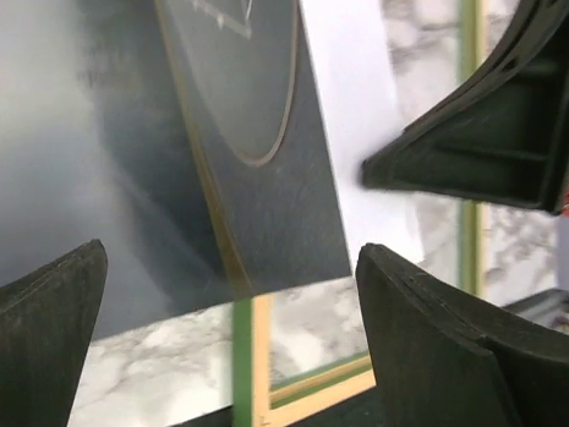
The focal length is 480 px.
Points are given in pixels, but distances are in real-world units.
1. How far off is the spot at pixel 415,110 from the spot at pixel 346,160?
Approx. 26.3 cm.
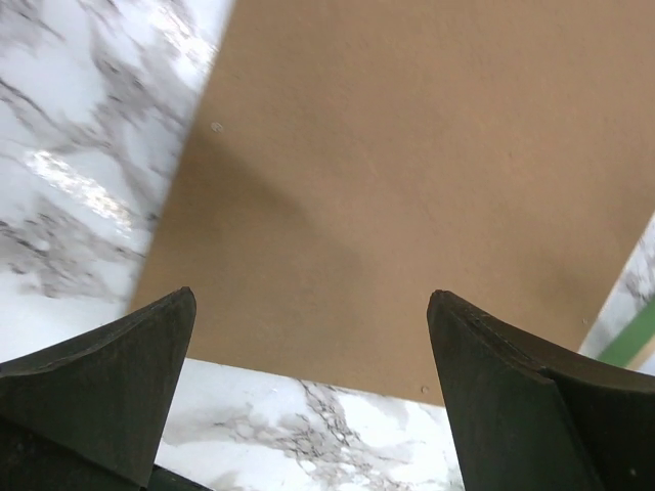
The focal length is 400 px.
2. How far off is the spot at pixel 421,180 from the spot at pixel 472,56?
Approx. 6.9 cm.
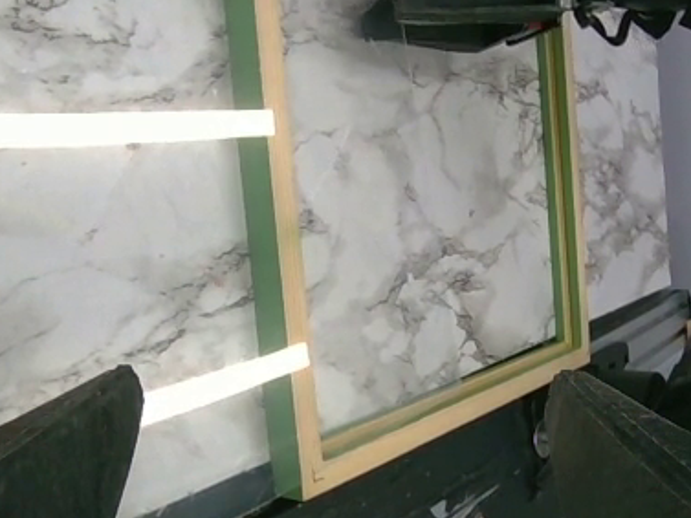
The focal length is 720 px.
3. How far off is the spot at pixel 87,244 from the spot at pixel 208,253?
Approx. 5.7 cm.
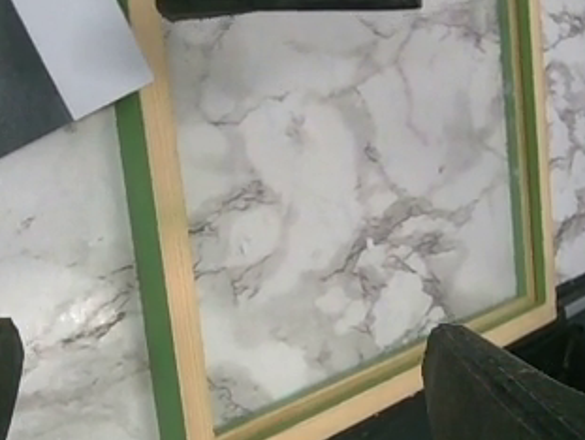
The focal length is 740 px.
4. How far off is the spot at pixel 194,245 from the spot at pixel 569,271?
Approx. 37.9 cm.
